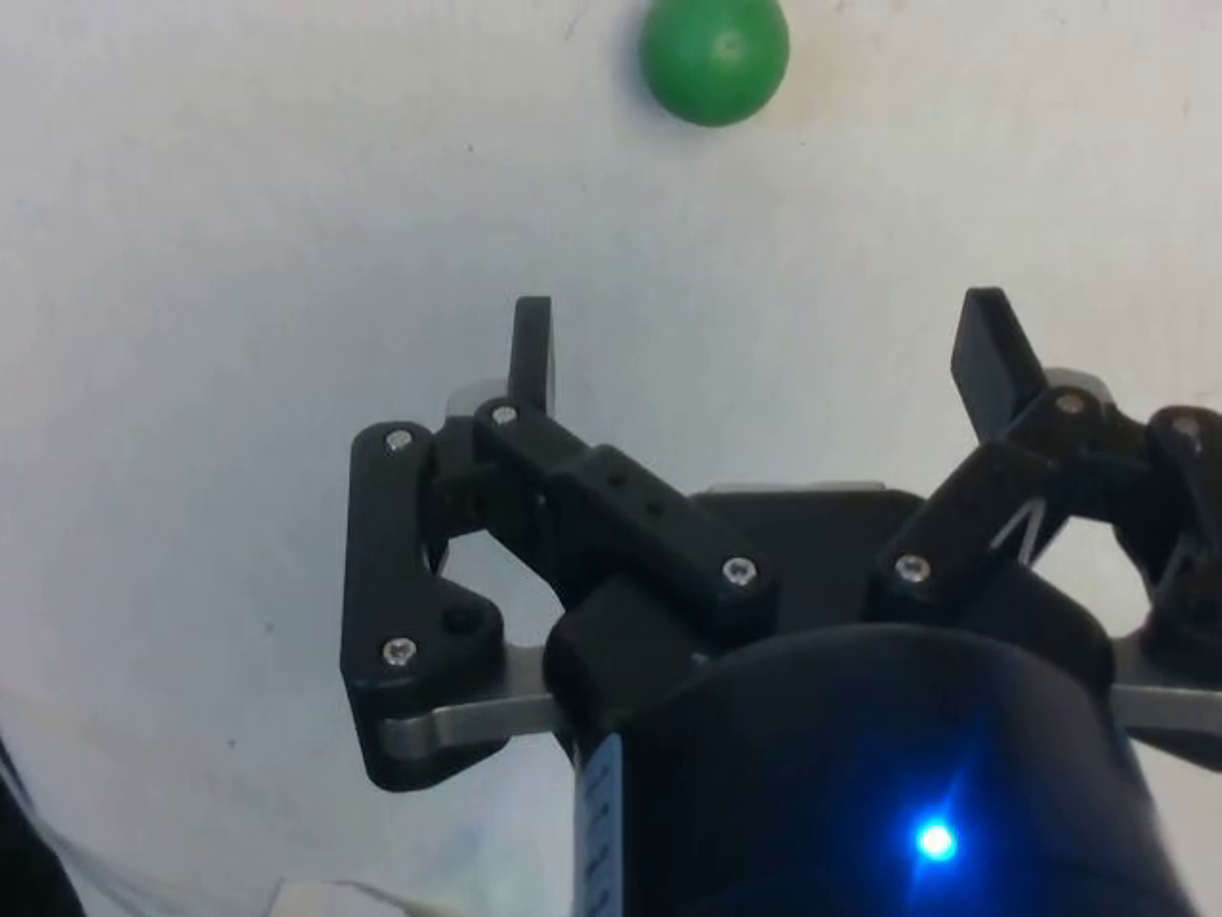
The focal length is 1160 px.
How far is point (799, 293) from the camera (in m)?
0.409
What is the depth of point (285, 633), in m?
0.532
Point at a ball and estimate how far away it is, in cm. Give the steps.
Location: (715, 52)
Opposite edges: (640, 63), (787, 63)
Span in the image = 787 - 640 = 147 px
Physical span: about 4.2 cm
Depth = focal length * physical span / span in the image = 1160 * 4.2 / 147 = 33.1 cm
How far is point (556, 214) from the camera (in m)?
0.400
